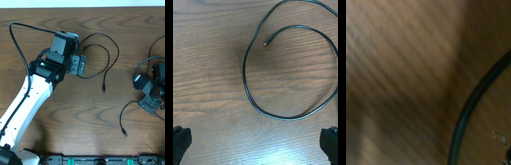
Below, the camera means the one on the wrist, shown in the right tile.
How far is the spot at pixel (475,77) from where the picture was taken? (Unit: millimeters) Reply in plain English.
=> The spot at pixel (475,77) lies at roughly 112 mm from the camera.
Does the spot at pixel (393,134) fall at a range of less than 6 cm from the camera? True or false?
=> false
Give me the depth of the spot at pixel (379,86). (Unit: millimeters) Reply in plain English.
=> The spot at pixel (379,86) is at a depth of 98 mm.
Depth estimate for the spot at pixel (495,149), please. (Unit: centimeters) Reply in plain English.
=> Seen from the camera, the spot at pixel (495,149) lies at a depth of 13.1 cm.
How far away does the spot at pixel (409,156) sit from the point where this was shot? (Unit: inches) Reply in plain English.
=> The spot at pixel (409,156) lies at roughly 4.5 in from the camera.
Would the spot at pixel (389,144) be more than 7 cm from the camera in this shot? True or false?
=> true
